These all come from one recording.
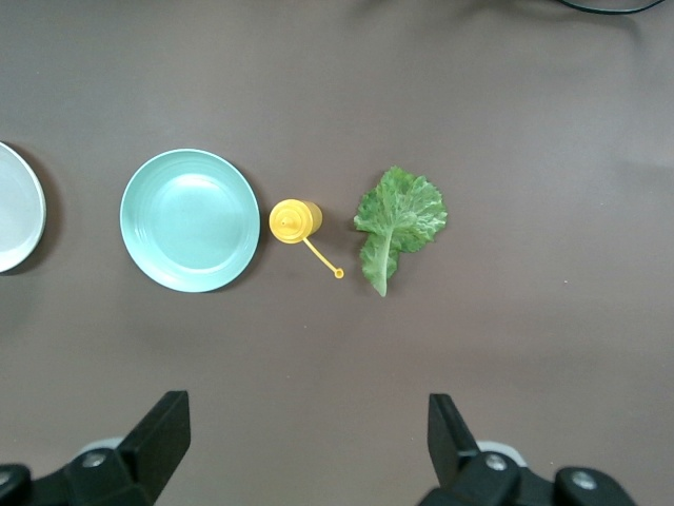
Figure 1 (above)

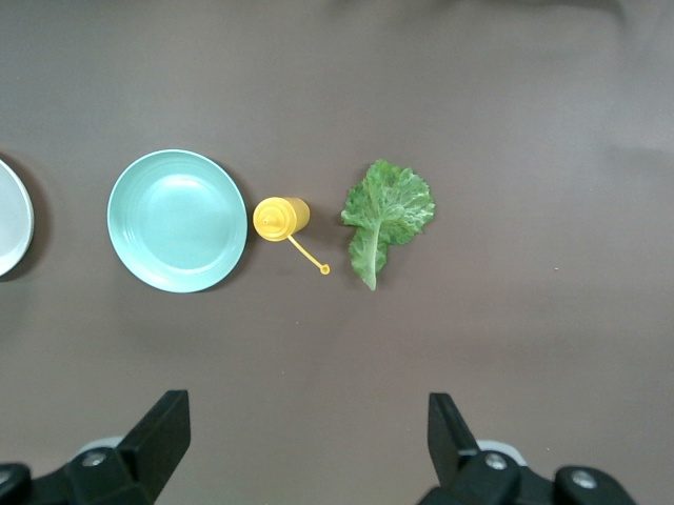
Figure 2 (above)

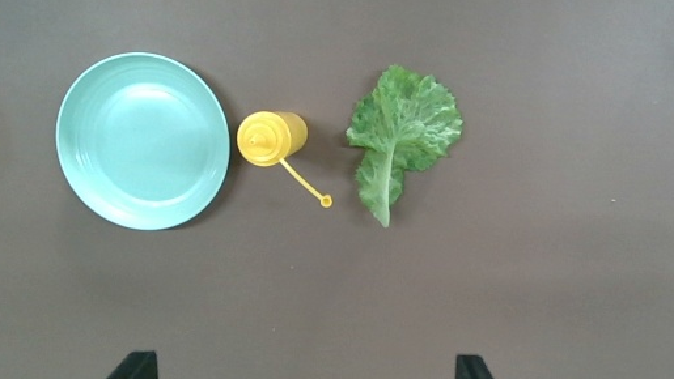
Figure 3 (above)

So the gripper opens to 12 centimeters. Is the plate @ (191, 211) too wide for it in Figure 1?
yes
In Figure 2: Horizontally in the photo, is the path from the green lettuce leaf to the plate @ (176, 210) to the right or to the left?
left
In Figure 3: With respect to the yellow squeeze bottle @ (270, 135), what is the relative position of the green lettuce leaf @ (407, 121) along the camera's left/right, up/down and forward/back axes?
13.2 centimeters right, 2.6 centimeters up and 12.1 centimeters forward
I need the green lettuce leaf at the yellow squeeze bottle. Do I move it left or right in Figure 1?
left
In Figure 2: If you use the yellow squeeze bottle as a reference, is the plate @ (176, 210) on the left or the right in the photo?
left
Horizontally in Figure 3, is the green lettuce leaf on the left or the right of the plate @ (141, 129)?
right
